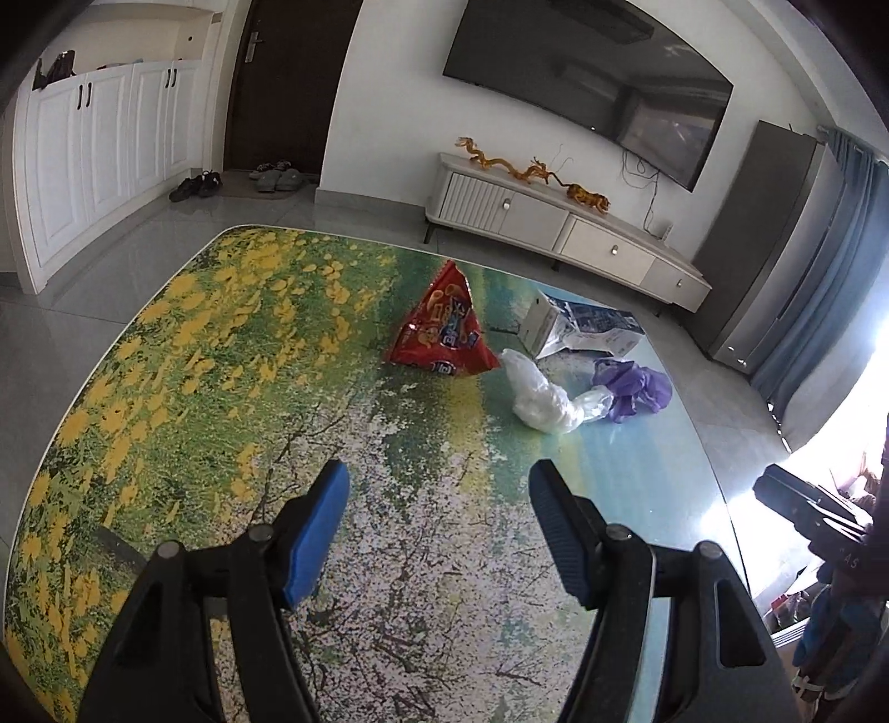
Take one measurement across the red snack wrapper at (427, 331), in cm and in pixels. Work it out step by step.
Real size ~ 6.2 cm
Endpoints: (394, 345), (474, 313)
Size in the image = sqrt((474 - 394)**2 + (345 - 313)**2) = 86 px
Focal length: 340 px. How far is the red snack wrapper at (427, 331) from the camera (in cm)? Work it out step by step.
Distance = focal length * real size / size in the image = 340 * 6.2 / 86 = 24.5 cm
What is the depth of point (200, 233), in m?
1.184
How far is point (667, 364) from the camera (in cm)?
141.2
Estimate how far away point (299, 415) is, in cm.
20.0
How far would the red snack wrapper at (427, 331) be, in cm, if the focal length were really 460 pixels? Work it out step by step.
Distance = focal length * real size / size in the image = 460 * 6.2 / 86 = 33.2 cm
